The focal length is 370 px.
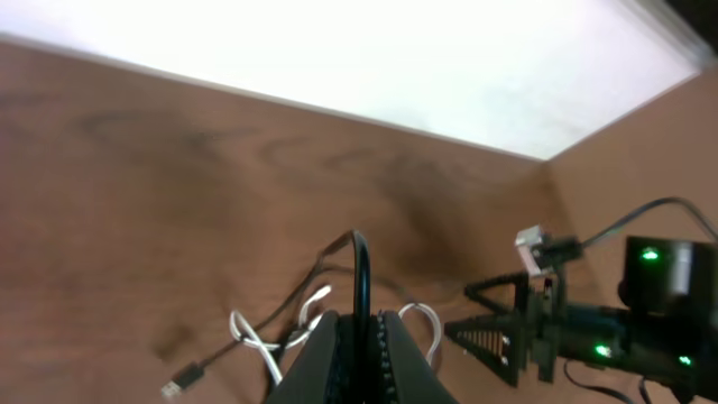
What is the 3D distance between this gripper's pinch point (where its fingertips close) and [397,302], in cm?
45.0

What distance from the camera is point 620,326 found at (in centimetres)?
31.9

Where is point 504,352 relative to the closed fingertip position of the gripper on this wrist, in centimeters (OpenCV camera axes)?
(13.0, 10.2, 23.2)

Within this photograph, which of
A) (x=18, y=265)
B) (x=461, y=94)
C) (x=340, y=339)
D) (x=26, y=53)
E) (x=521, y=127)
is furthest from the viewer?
(x=521, y=127)

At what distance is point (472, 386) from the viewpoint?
0.536 metres

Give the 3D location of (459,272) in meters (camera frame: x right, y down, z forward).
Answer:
(0.167, 0.119, 0.625)

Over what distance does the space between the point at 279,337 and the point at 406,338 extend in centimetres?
37.7

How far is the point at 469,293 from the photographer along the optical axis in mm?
448

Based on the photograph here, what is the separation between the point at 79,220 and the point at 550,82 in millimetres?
740

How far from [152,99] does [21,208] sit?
186mm

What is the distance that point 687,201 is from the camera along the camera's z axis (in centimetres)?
73.2

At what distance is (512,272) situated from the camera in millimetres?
706

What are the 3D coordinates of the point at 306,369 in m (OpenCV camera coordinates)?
(-0.010, 0.029, 0.064)

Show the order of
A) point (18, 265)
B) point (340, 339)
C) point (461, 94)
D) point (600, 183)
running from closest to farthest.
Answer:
point (340, 339)
point (18, 265)
point (461, 94)
point (600, 183)

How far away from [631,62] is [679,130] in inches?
8.56

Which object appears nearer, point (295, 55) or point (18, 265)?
point (18, 265)

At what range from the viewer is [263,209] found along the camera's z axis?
1.552 ft

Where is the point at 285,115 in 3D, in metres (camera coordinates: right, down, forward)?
(-0.118, -0.135, 0.562)

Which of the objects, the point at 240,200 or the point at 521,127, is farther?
the point at 521,127

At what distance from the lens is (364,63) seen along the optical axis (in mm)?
535

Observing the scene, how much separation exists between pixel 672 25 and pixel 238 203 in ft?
2.481

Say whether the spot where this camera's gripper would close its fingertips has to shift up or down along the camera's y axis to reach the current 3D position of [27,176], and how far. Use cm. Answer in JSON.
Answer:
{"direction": "up", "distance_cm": 5.9}

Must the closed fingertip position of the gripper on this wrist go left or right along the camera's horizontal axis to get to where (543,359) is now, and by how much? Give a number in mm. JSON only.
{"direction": "right", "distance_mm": 162}

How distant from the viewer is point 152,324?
35.5 centimetres

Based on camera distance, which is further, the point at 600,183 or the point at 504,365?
the point at 600,183

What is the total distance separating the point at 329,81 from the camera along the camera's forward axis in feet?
1.823

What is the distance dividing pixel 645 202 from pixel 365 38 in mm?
722
